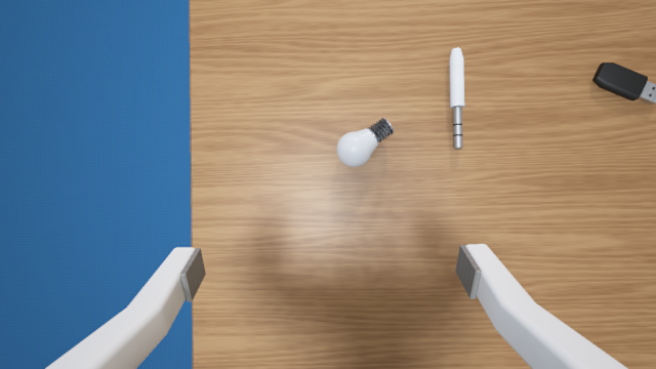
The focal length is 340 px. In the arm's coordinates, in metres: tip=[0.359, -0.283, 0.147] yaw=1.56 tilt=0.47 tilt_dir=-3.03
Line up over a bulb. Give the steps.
Bulb: pixel (362, 142)
Where the gripper would land: (339, 229)
Error right in the picture ≈ 0.016 m
Error up in the picture ≈ 0.059 m
Picture right, in the arm's axes = (cos(yaw), sin(yaw)) = (cos(1.56), sin(1.56)) = (0.011, 1.000)
Picture up, in the arm's axes = (-sin(yaw), cos(yaw)) = (-1.000, 0.011)
Move = error right · picture right + error up · picture up = 0.016 · (0.011, 1.000) + 0.059 · (-1.000, 0.011) = (-0.059, 0.017) m
Goal = tip + move = (0.359, -0.283) + (-0.059, 0.017) = (0.300, -0.266) m
Length of the move = √((-0.059)² + 0.017²) = 0.061 m
Lined up to begin with (within 0.02 m)? 0.061 ≥ 0.02, so no
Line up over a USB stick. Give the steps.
USB stick: pixel (625, 83)
Where the gripper would land: (339, 229)
Error right in the picture ≈ 0.197 m
Error up in the picture ≈ 0.099 m
Picture right, in the arm's axes = (cos(yaw), sin(yaw)) = (cos(1.56), sin(1.56)) = (0.011, 1.000)
Picture up, in the arm's axes = (-sin(yaw), cos(yaw)) = (-1.000, 0.011)
Move = error right · picture right + error up · picture up = 0.197 · (0.011, 1.000) + 0.099 · (-1.000, 0.011) = (-0.097, 0.198) m
Goal = tip + move = (0.359, -0.283) + (-0.097, 0.198) = (0.262, -0.085) m
Length of the move = √((-0.097)² + 0.198²) = 0.220 m
Lined up to begin with (within 0.02 m)? 0.220 ≥ 0.02, so no
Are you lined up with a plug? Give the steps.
Plug: pixel (456, 94)
Where the gripper would land: (339, 229)
Error right in the picture ≈ 0.083 m
Error up in the picture ≈ 0.094 m
Picture right, in the arm's axes = (cos(yaw), sin(yaw)) = (cos(1.56), sin(1.56)) = (0.011, 1.000)
Picture up, in the arm's axes = (-sin(yaw), cos(yaw)) = (-1.000, 0.011)
Move = error right · picture right + error up · picture up = 0.083 · (0.011, 1.000) + 0.094 · (-1.000, 0.011) = (-0.093, 0.084) m
Goal = tip + move = (0.359, -0.283) + (-0.093, 0.084) = (0.266, -0.199) m
Length of the move = √((-0.093)² + 0.084²) = 0.125 m
Lined up (within 0.02 m)? 0.125 ≥ 0.02, so no
